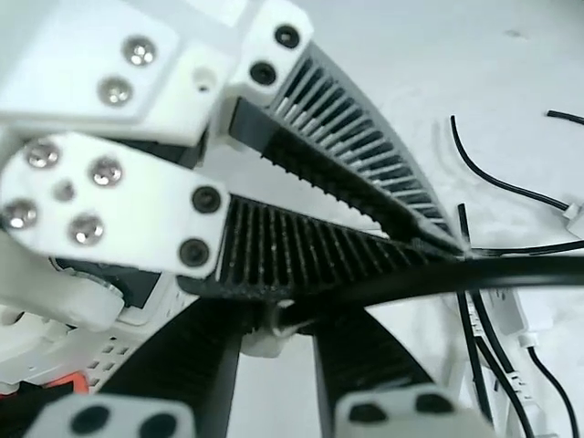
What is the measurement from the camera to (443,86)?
0.383 m

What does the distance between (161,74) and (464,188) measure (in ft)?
0.961

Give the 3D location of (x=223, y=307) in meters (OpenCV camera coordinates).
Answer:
(-0.021, 0.024, 0.111)

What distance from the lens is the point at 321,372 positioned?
0.300ft

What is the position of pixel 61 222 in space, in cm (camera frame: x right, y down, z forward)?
(-3.8, 0.0, 6.6)

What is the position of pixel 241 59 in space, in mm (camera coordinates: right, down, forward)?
(-12, -32, 84)

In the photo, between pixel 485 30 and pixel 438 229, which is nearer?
pixel 438 229

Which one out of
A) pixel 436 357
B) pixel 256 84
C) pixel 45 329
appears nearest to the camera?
pixel 256 84

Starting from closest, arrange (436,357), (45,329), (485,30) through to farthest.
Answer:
(45,329) < (436,357) < (485,30)

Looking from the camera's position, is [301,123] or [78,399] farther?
[301,123]

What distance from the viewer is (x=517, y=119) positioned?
0.361 meters

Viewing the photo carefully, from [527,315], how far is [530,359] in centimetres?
3.4

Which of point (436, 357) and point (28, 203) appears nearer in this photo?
point (28, 203)

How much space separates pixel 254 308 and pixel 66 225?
0.202 ft

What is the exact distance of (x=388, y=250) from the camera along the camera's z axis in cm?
10.2

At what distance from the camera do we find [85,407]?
0.072 meters

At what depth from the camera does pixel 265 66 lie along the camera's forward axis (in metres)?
0.088

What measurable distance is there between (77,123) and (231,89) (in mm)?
31

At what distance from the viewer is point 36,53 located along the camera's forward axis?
0.212 feet

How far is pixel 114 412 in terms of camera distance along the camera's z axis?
0.071 meters

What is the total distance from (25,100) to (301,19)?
0.056m

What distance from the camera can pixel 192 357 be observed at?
91 mm

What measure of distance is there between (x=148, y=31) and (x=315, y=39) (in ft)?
1.237
